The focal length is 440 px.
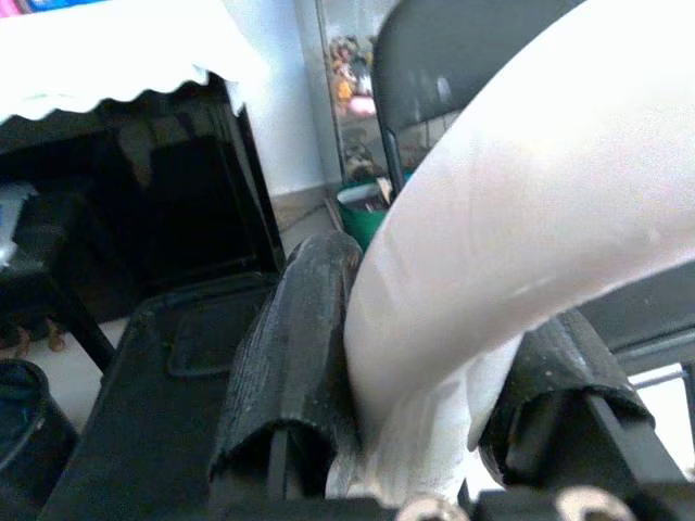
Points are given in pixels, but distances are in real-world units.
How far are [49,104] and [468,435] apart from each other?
2.405 feet

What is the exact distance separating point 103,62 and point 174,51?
0.095 meters

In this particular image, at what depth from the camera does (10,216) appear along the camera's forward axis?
73.7 cm

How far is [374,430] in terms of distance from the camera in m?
0.066

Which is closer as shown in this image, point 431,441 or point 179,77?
point 431,441

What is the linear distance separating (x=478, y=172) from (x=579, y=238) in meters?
0.017

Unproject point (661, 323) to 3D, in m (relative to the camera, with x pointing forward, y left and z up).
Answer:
(0.502, -0.360, -0.081)

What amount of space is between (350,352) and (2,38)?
2.388 feet

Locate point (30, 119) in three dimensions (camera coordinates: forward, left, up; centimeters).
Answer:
(61.4, 44.8, 18.8)

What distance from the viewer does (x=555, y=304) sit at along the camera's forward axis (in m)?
0.062

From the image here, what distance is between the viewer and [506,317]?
0.064 metres

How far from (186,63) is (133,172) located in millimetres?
322

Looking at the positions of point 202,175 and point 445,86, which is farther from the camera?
point 202,175

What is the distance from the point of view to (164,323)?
867mm

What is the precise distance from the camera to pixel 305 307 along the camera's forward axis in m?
0.066

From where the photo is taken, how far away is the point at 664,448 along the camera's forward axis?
0.212 ft

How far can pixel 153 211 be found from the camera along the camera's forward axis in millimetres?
905

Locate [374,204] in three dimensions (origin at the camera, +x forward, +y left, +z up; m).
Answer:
(1.069, -0.062, 0.119)

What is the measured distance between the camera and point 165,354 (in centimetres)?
80.8

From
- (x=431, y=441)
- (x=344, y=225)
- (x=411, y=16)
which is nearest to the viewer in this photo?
(x=431, y=441)

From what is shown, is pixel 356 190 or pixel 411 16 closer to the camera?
pixel 411 16

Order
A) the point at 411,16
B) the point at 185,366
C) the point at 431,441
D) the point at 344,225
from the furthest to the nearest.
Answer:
1. the point at 344,225
2. the point at 185,366
3. the point at 411,16
4. the point at 431,441

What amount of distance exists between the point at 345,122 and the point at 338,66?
14.6cm
